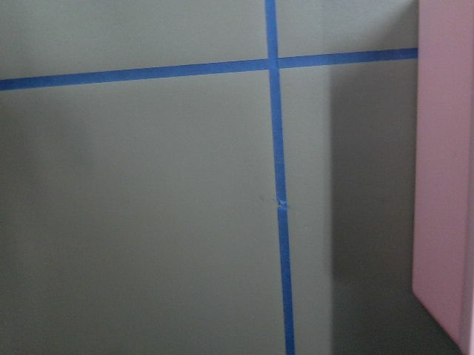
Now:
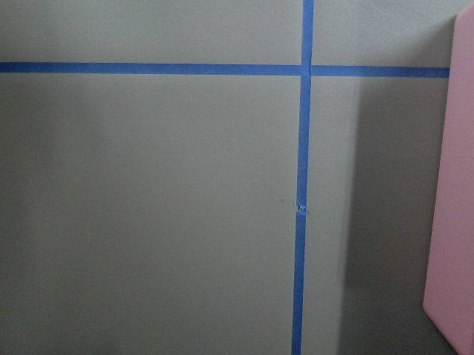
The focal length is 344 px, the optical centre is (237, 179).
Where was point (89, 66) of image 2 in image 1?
[54, 78]
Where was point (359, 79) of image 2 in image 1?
[328, 67]
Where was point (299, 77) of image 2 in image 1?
[267, 71]
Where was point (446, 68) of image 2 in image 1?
[414, 48]
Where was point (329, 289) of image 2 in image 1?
[317, 282]
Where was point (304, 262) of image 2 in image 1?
[290, 257]
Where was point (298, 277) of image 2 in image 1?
[285, 273]
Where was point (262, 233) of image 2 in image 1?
[245, 231]
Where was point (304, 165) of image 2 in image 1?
[280, 159]
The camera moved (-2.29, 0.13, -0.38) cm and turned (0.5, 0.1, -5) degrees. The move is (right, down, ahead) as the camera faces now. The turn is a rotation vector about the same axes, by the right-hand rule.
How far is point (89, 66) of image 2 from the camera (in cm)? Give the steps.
Same point in image 1: (54, 78)
Lens distortion: small
With the camera's turn undone = (54, 78) rotated by (-0.5, -0.1, 5) degrees = (63, 66)
Parallax in x = 63 - 89 = -26 px
Pixels from centre = 63 - 237 = -174 px
Depth = (focal length * move right - pixels from centre * move ahead) / parallax = (344 * (-2.29) - (-174) * (-0.38)) / (-26) = (-787.76 - 66.12) / (-26) = -853.88 / (-26) = 32.8 cm
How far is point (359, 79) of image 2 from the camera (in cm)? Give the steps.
Same point in image 1: (328, 67)
Lens distortion: small
With the camera's turn undone = (328, 67) rotated by (-0.5, -0.1, 5) degrees = (336, 79)
Parallax in x = 336 - 359 = -23 px
Pixels from centre = 336 - 237 = 99 px
Depth = (focal length * move right - pixels from centre * move ahead) / parallax = (344 * (-2.29) - 99 * (-0.38)) / (-23) = (-787.76 - (-37.62)) / (-23) = -750.14 / (-23) = 32.6 cm
